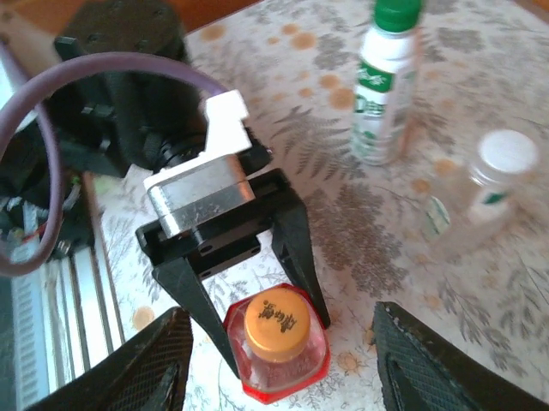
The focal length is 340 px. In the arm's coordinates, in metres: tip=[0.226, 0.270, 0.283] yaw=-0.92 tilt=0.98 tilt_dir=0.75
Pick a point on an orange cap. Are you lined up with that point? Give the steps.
Orange cap: at (276, 324)
Going straight down, the gripper lands at: (300, 343)
Offset right in the picture ~ -0.010 m
Offset up in the picture ~ 0.007 m
Picture right, in the arm's axes = (cos(yaw), sin(yaw)) = (cos(-0.92), sin(-0.92)) = (0.606, -0.796)
Picture up, in the arm's axes = (-sin(yaw), cos(yaw)) = (0.796, 0.606)
Move = offset right * picture right + offset up * picture up = -0.010 * (0.606, -0.796) + 0.007 * (0.796, 0.606) = (0.000, 0.012) m
Goal = tip + move = (0.226, 0.270) + (0.000, 0.012) = (0.226, 0.282) m
Length of the move = sqrt(0.000**2 + 0.012**2) = 0.012 m
Lined up (within 0.02 m)? 0.012 < 0.02, so yes
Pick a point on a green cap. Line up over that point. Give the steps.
Green cap: at (396, 13)
Going straight down, the gripper lands at: (300, 343)
Offset right in the picture ~ 0.085 m
Offset up in the picture ~ 0.241 m
Picture right, in the arm's axes = (cos(yaw), sin(yaw)) = (cos(-0.92), sin(-0.92)) = (0.606, -0.796)
Picture up, in the arm's axes = (-sin(yaw), cos(yaw)) = (0.796, 0.606)
Move = offset right * picture right + offset up * picture up = 0.085 * (0.606, -0.796) + 0.241 * (0.796, 0.606) = (0.243, 0.078) m
Goal = tip + move = (0.226, 0.270) + (0.243, 0.078) = (0.469, 0.348) m
Length of the move = sqrt(0.243**2 + 0.078**2) = 0.255 m
Lined up before moving (within 0.02 m)? 0.255 >= 0.02, so no
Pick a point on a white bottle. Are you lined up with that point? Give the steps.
White bottle: at (382, 103)
Going straight down, the gripper lands at: (300, 343)
Offset right in the picture ~ 0.082 m
Offset up in the picture ~ 0.230 m
Picture right, in the arm's axes = (cos(yaw), sin(yaw)) = (cos(-0.92), sin(-0.92)) = (0.606, -0.796)
Picture up, in the arm's axes = (-sin(yaw), cos(yaw)) = (0.796, 0.606)
Move = offset right * picture right + offset up * picture up = 0.082 * (0.606, -0.796) + 0.230 * (0.796, 0.606) = (0.233, 0.074) m
Goal = tip + move = (0.226, 0.270) + (0.233, 0.074) = (0.459, 0.344) m
Length of the move = sqrt(0.233**2 + 0.074**2) = 0.244 m
Lined up (within 0.02 m)? 0.244 >= 0.02, so no
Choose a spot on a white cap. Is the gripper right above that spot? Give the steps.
White cap: at (506, 152)
Going straight down, the gripper lands at: (300, 343)
Offset right in the picture ~ 0.144 m
Offset up in the picture ~ 0.125 m
Picture right, in the arm's axes = (cos(yaw), sin(yaw)) = (cos(-0.92), sin(-0.92)) = (0.606, -0.796)
Picture up, in the arm's axes = (-sin(yaw), cos(yaw)) = (0.796, 0.606)
Move = offset right * picture right + offset up * picture up = 0.144 * (0.606, -0.796) + 0.125 * (0.796, 0.606) = (0.187, -0.039) m
Goal = tip + move = (0.226, 0.270) + (0.187, -0.039) = (0.413, 0.231) m
Length of the move = sqrt(0.187**2 + (-0.039)**2) = 0.191 m
Lined up (within 0.02 m)? 0.191 >= 0.02, so no
